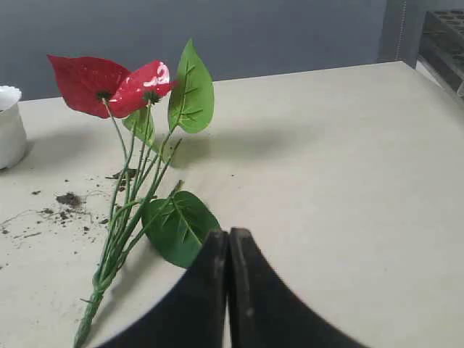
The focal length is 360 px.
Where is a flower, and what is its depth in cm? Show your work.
Location: (85, 79)
Edge pixels: (58, 85), (169, 91)
Size in the image = sqrt((169 - 58)^2 + (91 - 85)^2) = 111 px
Physical size: about 14.1 cm
Distance = focal length * physical size / size in the image = 360 * 14.1 / 111 = 45.7 cm
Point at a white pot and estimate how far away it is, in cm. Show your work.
Location: (11, 128)
Edge pixels: (13, 87), (13, 165)
Size in the image = 165 - 87 = 78 px
Physical size: about 10.8 cm
Distance = focal length * physical size / size in the image = 360 * 10.8 / 78 = 49.8 cm
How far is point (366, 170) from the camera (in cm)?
42.7
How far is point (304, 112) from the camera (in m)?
0.552
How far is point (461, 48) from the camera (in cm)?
50.8
